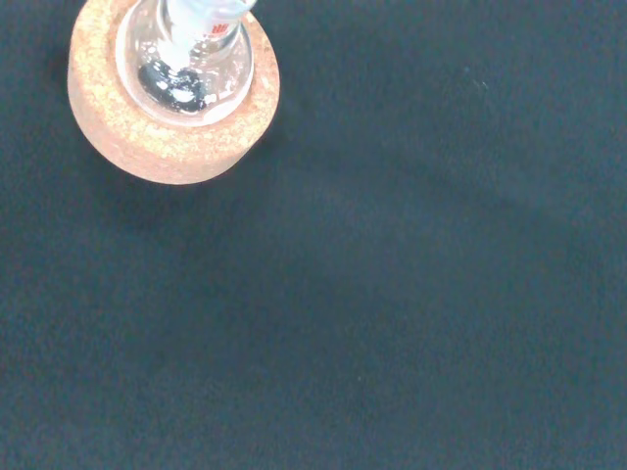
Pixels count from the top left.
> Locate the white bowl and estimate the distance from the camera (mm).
I'd need a view that shows the white bowl, and this one doesn't.
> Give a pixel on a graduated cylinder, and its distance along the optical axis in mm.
I can't see the graduated cylinder here.
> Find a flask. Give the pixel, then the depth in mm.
column 187, row 59, 208 millimetres
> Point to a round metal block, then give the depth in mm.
I can't find the round metal block in this picture.
